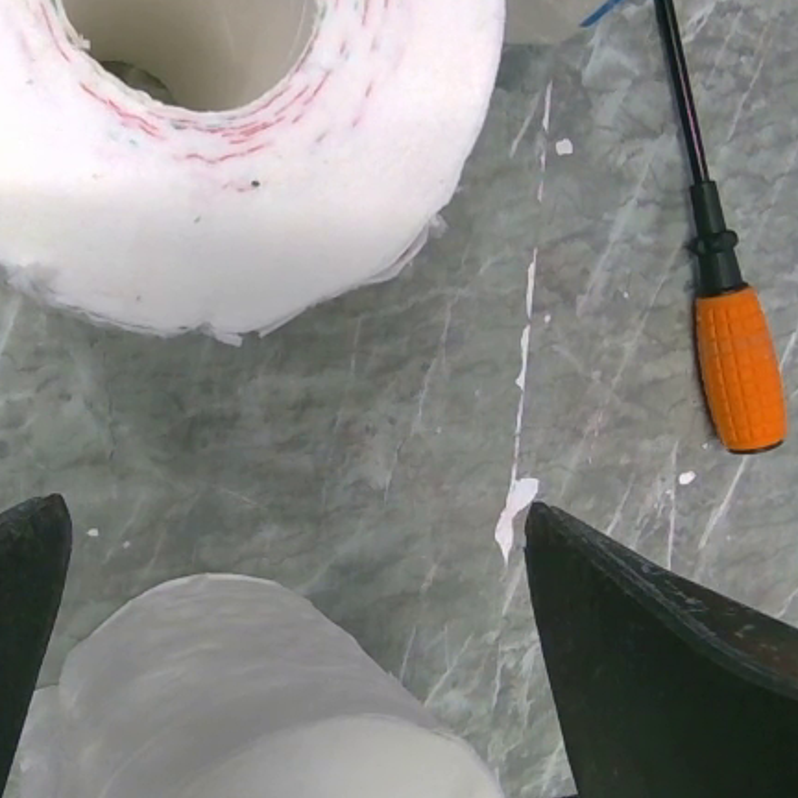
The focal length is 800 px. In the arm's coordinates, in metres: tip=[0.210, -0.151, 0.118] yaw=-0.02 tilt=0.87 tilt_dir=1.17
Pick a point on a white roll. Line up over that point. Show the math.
White roll: at (205, 207)
Going straight down, the gripper lands at: (170, 447)
Error right in the image ≈ -0.018 m (measured parallel to the ground, though from here the point appears right of the landing spot)
Error up in the image ≈ 0.054 m
Image right, in the arm's axes = (cos(yaw), sin(yaw)) = (cos(-0.02), sin(-0.02)) = (1.000, -0.020)
Image up, in the arm's axes = (-sin(yaw), cos(yaw)) = (0.020, 1.000)
Move = error right × image right + error up × image up = -0.018 × (1.000, -0.020) + 0.054 × (0.020, 1.000) = (-0.017, 0.054) m
New position = tip + move = (0.210, -0.151) + (-0.017, 0.054) = (0.193, -0.097) m
Distance to move = √((-0.017)² + 0.054²) = 0.057 m
Lined up already (within 0.02 m)? 0.057 ≥ 0.02, so no
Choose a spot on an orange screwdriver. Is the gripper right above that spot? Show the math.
Orange screwdriver: at (739, 368)
Going straight down, the gripper lands at: (170, 447)
Error right in the image ≈ 0.211 m
Error up in the image ≈ 0.024 m
Image right, in the arm's axes = (cos(yaw), sin(yaw)) = (cos(-0.02), sin(-0.02)) = (1.000, -0.020)
Image up, in the arm's axes = (-sin(yaw), cos(yaw)) = (0.020, 1.000)
Move = error right × image right + error up × image up = 0.211 × (1.000, -0.020) + 0.024 × (0.020, 1.000) = (0.211, 0.020) m
New position = tip + move = (0.210, -0.151) + (0.211, 0.020) = (0.421, -0.131) m
Distance to move = √(0.211² + 0.020²) = 0.212 m
Lined up (within 0.02 m)? 0.212 ≥ 0.02, so no
